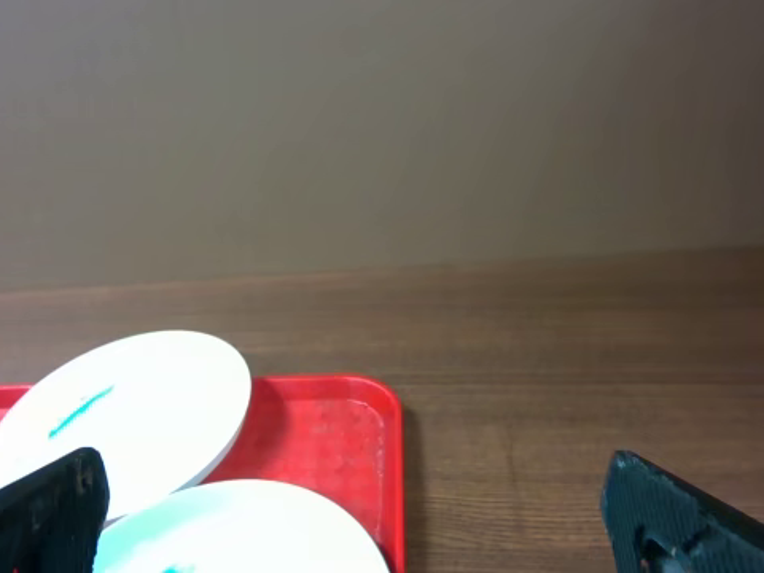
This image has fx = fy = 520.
If arms enter from the left and right edges of the photo and the nearer arm always does the grasp, should the left arm take the turquoise plate at (249, 534)?
yes
Moving the turquoise plate at (249, 534) which way, left or right, would make it less off-centre in the picture?
right
